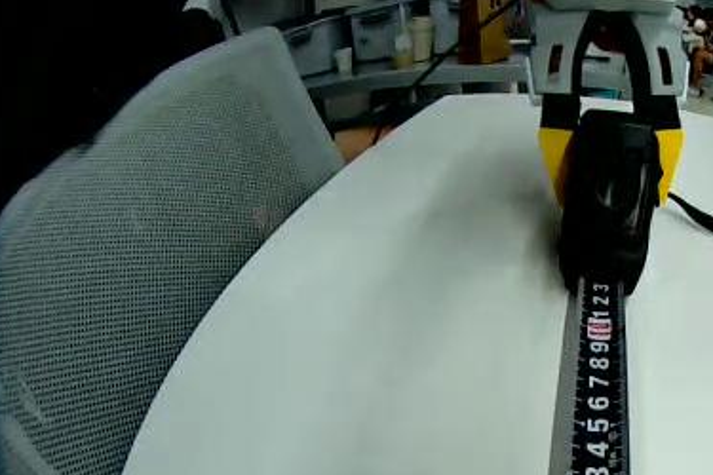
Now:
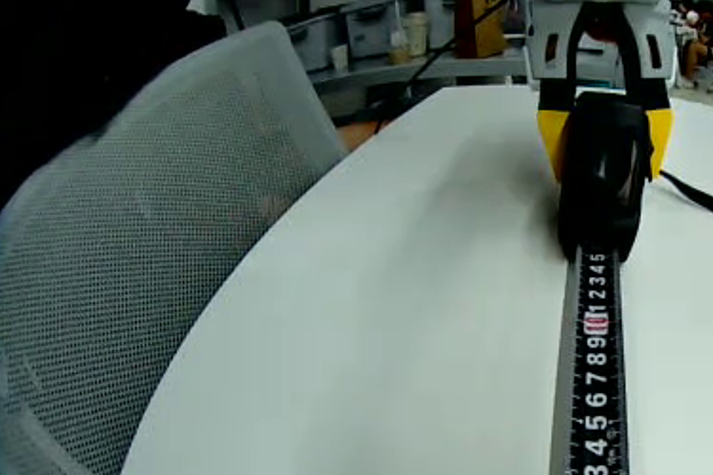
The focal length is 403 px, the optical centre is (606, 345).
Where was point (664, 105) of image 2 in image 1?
[675, 125]
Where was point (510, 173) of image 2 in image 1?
[512, 189]
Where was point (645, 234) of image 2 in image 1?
[652, 262]
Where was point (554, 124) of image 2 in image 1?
[556, 144]
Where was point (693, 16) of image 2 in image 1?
[700, 24]
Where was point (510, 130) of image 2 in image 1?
[513, 141]
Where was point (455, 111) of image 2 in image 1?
[457, 120]
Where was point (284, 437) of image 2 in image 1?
[276, 472]
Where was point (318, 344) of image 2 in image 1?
[310, 373]
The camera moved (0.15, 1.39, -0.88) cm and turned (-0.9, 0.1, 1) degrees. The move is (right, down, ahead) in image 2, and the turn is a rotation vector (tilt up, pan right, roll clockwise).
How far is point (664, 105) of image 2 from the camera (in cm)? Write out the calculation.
In image 1: (675, 125)
Lens distortion: too large to triangulate
Depth by eye ≈ 23.0 cm
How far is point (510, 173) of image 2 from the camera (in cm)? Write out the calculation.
In image 1: (512, 189)
Lens distortion: too large to triangulate
Depth by eye ≈ 30.1 cm
